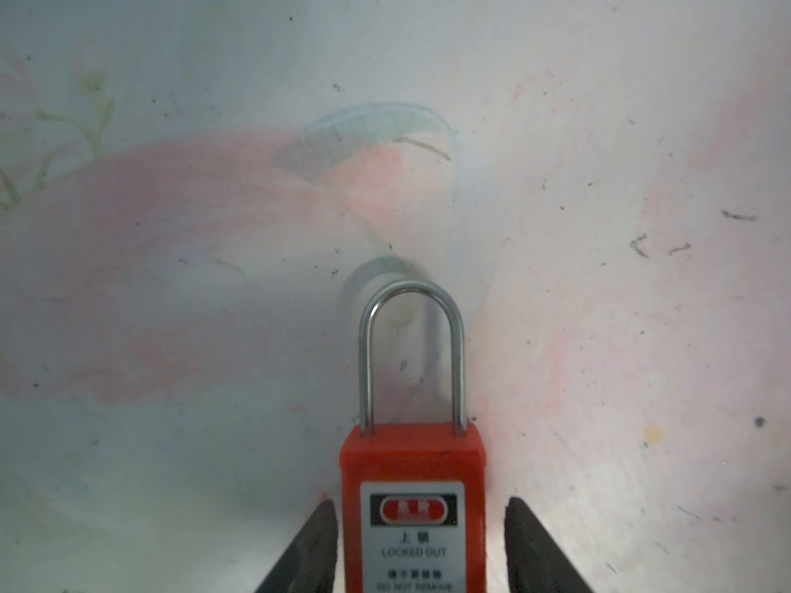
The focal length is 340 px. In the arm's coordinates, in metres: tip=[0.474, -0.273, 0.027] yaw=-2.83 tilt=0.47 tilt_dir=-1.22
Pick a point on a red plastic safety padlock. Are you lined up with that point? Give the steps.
Red plastic safety padlock: at (412, 460)
Going straight down, the gripper lands at: (415, 516)
Gap right in the image ≈ -0.001 m
Gap up in the image ≈ 0.016 m
Image right, in the arm's axes = (cos(yaw), sin(yaw)) = (cos(-2.83), sin(-2.83)) = (-0.952, -0.307)
Image up, in the arm's axes = (-sin(yaw), cos(yaw)) = (0.307, -0.952)
Move = gap right × image right + gap up × image up = -0.001 × (-0.952, -0.307) + 0.016 × (0.307, -0.952) = (0.006, -0.015) m
New position = tip + move = (0.474, -0.273) + (0.006, -0.015) = (0.480, -0.288) m
Distance to move = √(0.006² + (-0.015)²) = 0.016 m
Lined up (within 0.02 m)? 0.016 < 0.02, so yes
